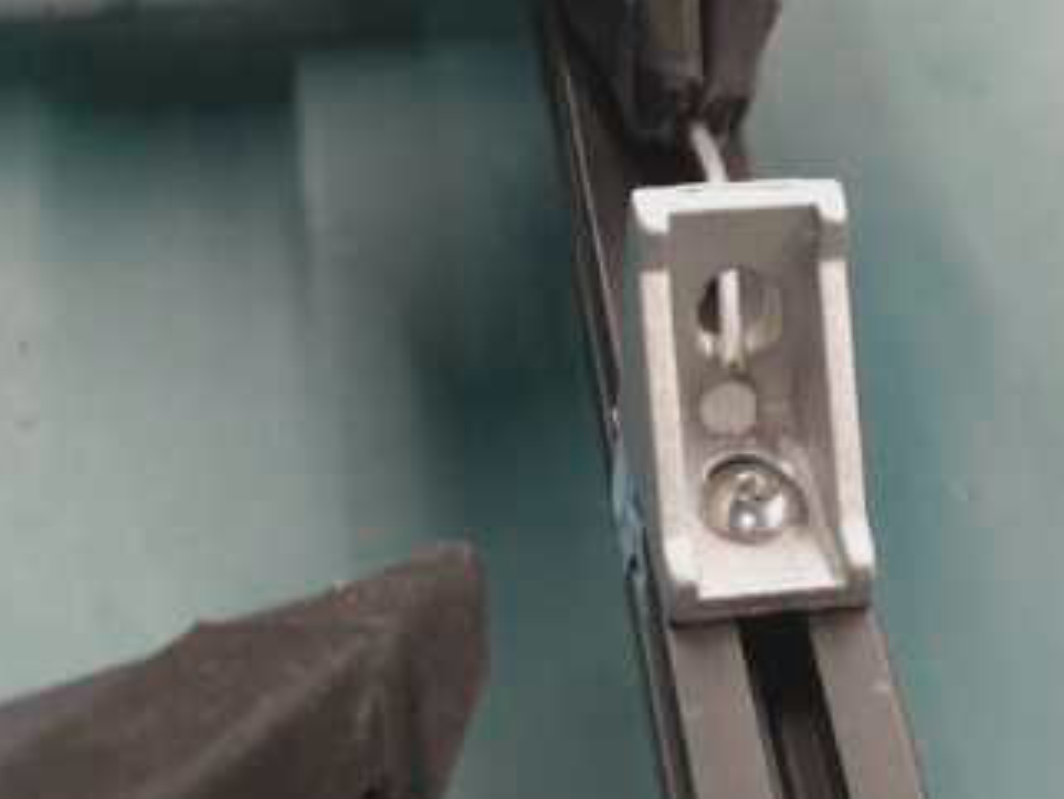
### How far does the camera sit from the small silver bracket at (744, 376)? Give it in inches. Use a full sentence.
Looking through the camera, the small silver bracket at (744, 376) is about 7.7 inches away.

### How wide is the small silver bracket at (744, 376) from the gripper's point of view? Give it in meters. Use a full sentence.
The real width of the small silver bracket at (744, 376) is roughly 0.021 meters.

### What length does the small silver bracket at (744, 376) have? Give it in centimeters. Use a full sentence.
The estimate for the length of the small silver bracket at (744, 376) is 3.8 centimeters.

